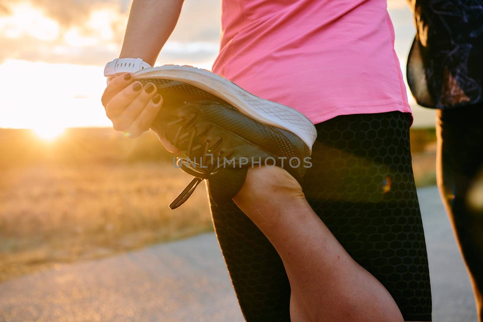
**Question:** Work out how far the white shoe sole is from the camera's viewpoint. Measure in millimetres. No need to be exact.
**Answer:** 723 millimeters

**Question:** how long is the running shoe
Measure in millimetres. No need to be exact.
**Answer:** 252 millimeters

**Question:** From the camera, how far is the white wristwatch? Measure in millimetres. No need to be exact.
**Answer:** 752 millimeters

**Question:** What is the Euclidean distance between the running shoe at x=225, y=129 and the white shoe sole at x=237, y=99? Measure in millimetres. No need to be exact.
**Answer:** 40 millimeters

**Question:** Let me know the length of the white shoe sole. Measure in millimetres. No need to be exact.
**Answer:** 241 millimeters

